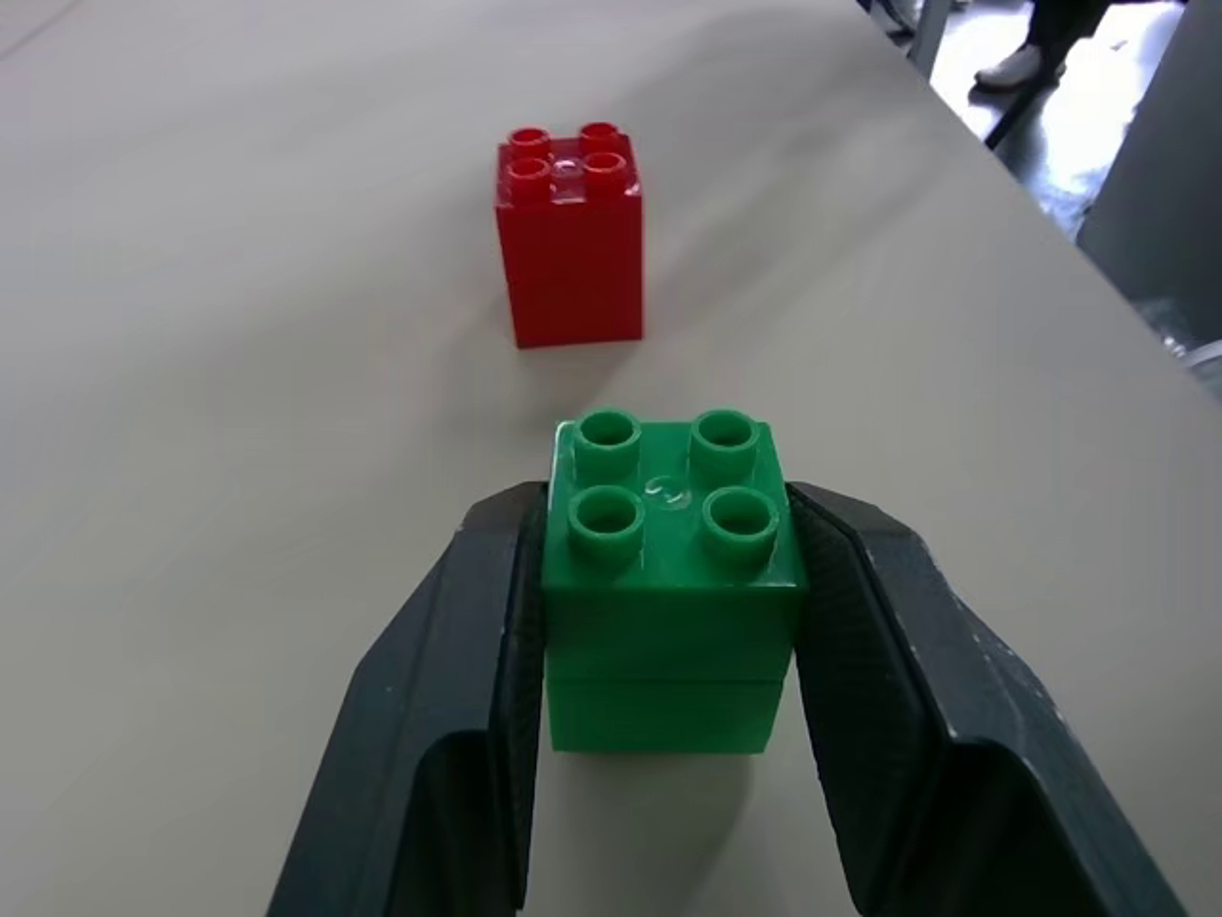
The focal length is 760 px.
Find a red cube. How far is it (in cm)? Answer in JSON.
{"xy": [569, 199], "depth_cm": 16.7}
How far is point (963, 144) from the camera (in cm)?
25.4
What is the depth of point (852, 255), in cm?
21.0
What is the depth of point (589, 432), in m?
0.103
